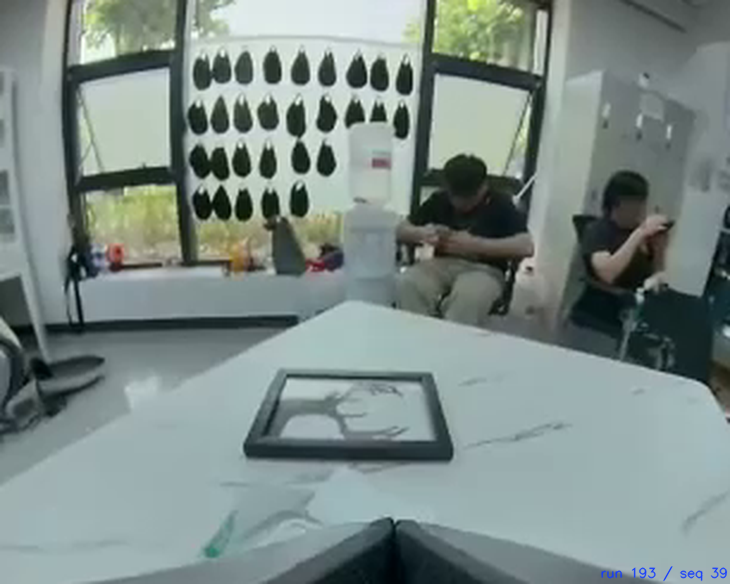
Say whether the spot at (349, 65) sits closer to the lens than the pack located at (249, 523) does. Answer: no
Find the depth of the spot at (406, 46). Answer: approximately 7.8 ft
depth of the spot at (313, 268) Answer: approximately 7.9 ft
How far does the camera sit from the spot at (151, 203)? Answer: approximately 8.3 ft
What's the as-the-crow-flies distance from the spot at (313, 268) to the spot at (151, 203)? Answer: approximately 4.5 ft
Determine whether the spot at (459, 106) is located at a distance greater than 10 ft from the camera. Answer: no
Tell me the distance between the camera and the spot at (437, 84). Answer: approximately 8.2 ft
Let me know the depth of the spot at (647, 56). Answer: approximately 7.2 ft
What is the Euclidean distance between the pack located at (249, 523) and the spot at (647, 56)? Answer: approximately 12.1 ft
